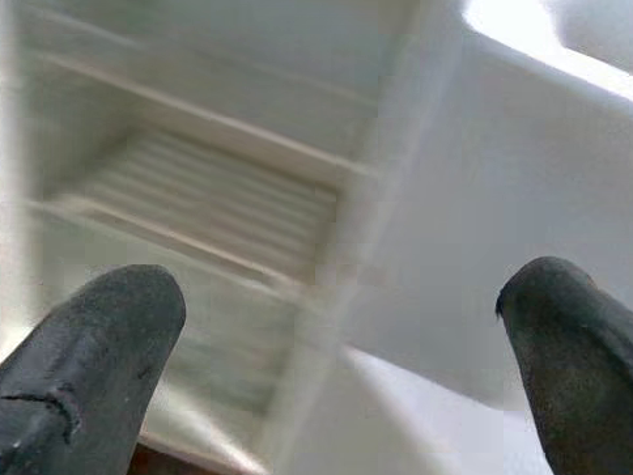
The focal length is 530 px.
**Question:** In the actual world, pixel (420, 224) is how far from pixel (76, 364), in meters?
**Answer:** Approximately 0.260 meters.

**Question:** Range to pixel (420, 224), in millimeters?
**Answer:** Maybe 306 millimeters.

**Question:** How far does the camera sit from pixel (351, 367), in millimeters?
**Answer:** 360 millimeters from the camera.

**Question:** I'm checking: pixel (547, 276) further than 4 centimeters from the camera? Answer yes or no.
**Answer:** Yes.

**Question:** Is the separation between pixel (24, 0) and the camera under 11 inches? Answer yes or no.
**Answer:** No.

